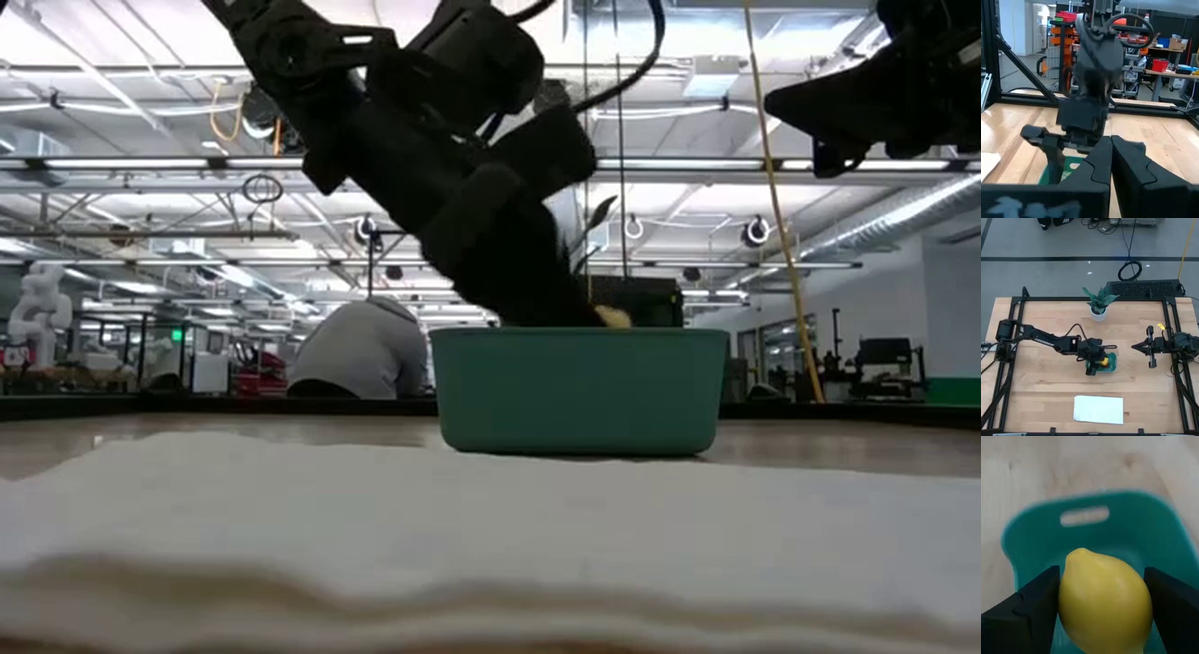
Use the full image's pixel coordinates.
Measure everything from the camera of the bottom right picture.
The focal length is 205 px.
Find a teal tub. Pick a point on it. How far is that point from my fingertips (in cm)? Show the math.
Where the fingertips would meet: pixel (1106, 578), depth ≈ 11.0 cm
Teal tub: pixel (1174, 540), depth ≈ 12.7 cm
Forward = object depth − fingertip depth = 12.7 − 11.0 = 1.7 cm
Right of the fingertips ≈ 4.4 cm
Down from the fingertips ≈ -2.0 cm
Distance = √(forward² + right² + down²) = √(1.7² + 4.4² + (-2.0)²) = 5.1 cm
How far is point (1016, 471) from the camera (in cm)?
22.4
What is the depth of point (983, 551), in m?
0.180
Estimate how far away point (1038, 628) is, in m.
0.069
